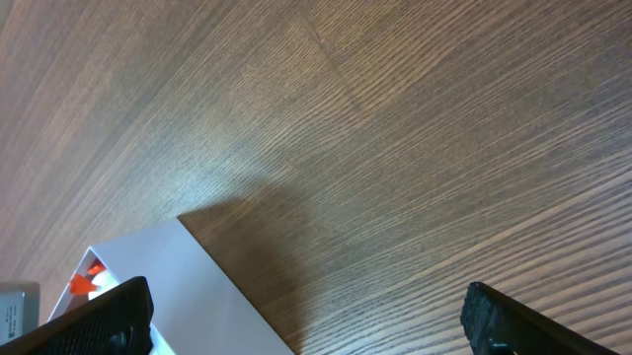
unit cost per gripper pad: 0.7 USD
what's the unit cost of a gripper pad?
0.7 USD
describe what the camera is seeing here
A brown wood-grain surface with a white open-topped container holding something orange and white at the lower left, and dark gripper fingers at the bottom edge.
What is the distance between the camera and the wooden tabletop at (395,147) in meters? Return JSON.
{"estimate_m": 0.240}
Measure the straight-line distance from the point at (126,37) to the wooden tabletop at (395,147). Give it in meters. Return JSON.
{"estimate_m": 0.294}
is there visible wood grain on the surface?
Yes, the grain lines are easy to see.
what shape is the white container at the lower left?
boxy, with straight sides
what is distance of the point at (27,64) to the camera
Give it in meters. Return JSON.
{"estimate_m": 0.396}
